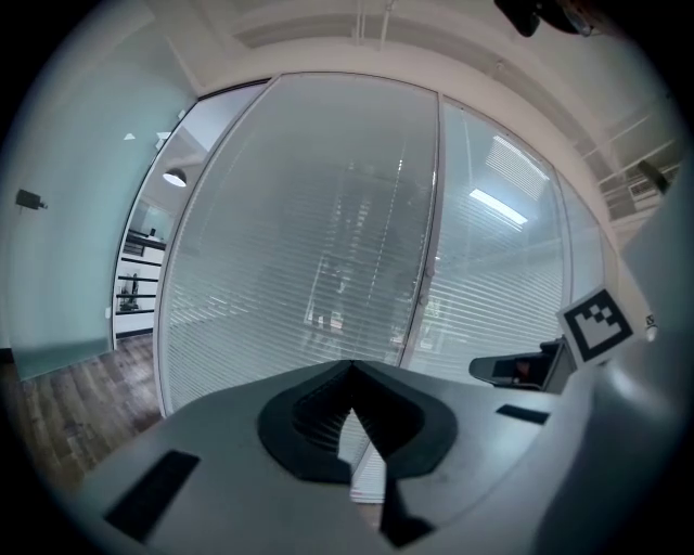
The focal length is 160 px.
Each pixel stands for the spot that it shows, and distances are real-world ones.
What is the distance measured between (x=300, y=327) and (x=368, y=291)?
270 mm

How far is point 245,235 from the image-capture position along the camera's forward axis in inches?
22.80

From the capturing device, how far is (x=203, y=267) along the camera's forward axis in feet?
1.866

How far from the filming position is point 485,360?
0.502ft

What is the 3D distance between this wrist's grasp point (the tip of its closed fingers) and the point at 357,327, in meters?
0.459

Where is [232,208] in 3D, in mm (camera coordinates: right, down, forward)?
(-499, -302, 589)

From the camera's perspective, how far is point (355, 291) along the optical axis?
1.851 feet

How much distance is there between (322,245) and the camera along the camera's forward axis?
57.7 cm

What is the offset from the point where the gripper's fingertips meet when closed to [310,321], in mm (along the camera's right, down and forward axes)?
(-140, 97, 444)

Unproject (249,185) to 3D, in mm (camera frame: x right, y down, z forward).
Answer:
(-430, -406, 597)

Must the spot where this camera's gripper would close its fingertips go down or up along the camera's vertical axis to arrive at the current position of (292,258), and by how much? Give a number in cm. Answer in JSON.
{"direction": "up", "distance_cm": 12.6}

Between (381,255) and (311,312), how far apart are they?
31.9 centimetres

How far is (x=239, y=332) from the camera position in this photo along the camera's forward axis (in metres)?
0.550

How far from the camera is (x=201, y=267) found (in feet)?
1.866

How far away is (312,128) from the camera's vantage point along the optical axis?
620mm

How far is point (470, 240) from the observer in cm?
57.3

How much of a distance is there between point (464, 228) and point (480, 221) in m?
0.107

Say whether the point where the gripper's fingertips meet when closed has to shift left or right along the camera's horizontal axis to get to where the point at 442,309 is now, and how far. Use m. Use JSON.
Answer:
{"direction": "right", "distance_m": 0.344}

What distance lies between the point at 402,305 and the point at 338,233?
34.4 centimetres

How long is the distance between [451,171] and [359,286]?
0.675m

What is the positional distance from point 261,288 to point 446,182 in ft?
2.865

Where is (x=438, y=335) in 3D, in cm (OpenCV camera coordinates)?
(33.6, 21.3, 54.6)
